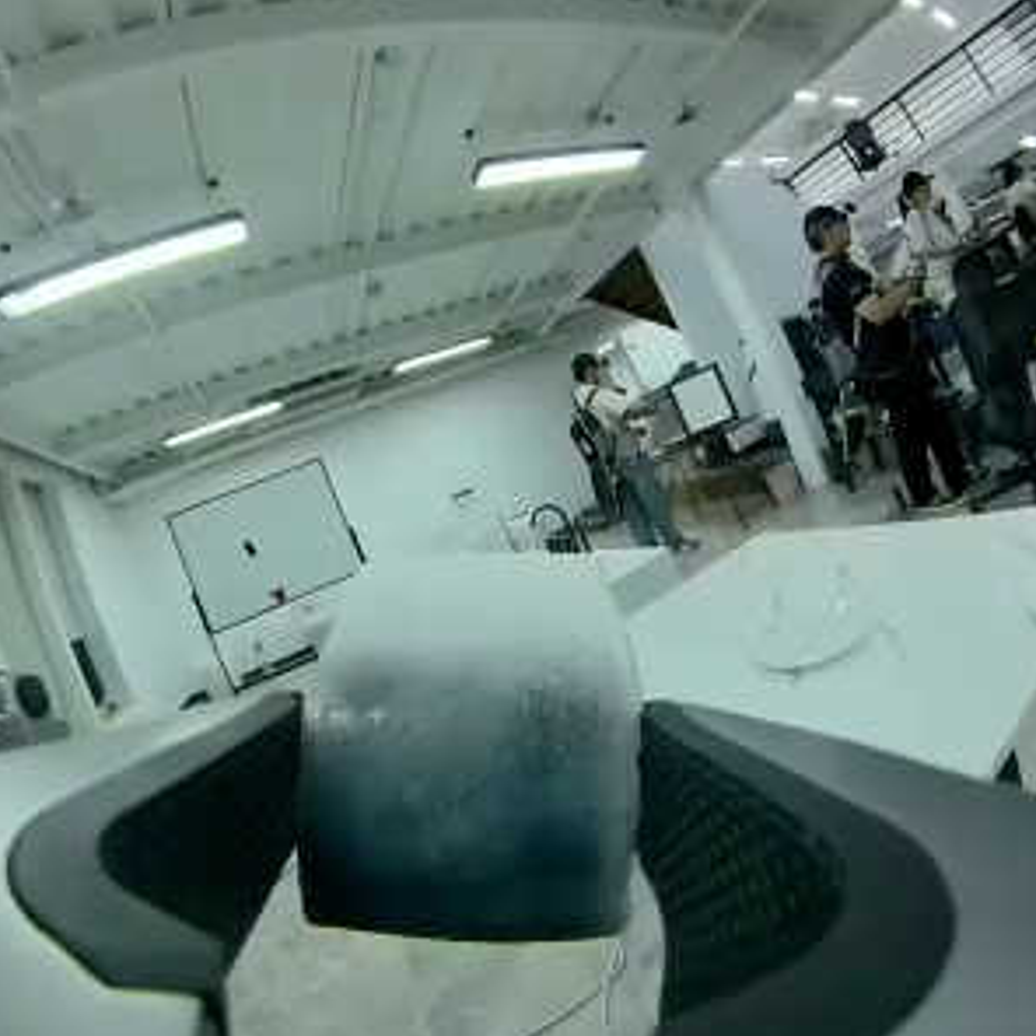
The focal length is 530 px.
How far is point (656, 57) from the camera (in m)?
2.54
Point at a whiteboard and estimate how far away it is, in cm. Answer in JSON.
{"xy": [264, 544], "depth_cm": 368.1}
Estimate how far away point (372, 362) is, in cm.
480.9
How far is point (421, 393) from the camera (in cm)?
498.1
